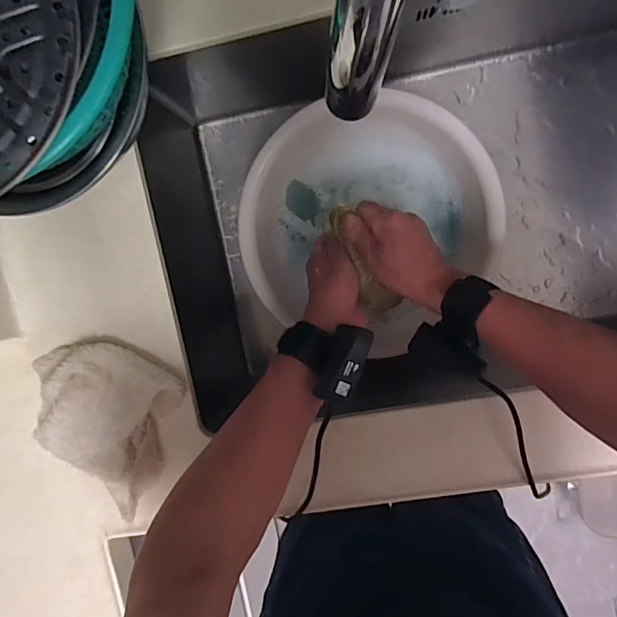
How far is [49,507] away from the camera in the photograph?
0.528 meters

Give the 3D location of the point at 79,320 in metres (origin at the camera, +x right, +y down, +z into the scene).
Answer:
(-0.242, 0.012, 0.497)

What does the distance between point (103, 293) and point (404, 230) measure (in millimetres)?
316

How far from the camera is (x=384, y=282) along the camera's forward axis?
464 millimetres

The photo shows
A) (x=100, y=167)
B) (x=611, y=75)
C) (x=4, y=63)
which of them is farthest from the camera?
(x=611, y=75)

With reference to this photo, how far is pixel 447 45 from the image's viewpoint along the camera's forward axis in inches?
24.33

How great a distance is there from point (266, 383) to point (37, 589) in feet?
1.324

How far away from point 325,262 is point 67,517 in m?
0.410

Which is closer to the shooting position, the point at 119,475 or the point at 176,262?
the point at 119,475

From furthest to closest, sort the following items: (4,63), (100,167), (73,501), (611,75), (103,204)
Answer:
(611,75) → (73,501) → (103,204) → (100,167) → (4,63)

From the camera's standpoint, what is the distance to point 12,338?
0.493 metres

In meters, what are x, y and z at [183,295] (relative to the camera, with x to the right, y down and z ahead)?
(-0.185, -0.019, 0.692)

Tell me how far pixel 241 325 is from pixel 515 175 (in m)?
0.437

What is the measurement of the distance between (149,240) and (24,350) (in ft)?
0.602

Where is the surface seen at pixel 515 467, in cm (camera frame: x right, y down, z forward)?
(20.9, 16.1, 47.4)

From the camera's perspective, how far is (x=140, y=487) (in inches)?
19.39

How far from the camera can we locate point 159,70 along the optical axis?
2.083 feet

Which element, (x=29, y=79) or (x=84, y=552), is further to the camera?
(x=84, y=552)

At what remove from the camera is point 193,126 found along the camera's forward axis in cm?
64.3

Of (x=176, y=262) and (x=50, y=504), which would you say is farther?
(x=176, y=262)

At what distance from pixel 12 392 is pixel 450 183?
57.7cm

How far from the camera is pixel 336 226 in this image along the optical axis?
0.505 meters

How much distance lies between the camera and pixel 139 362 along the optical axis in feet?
1.542
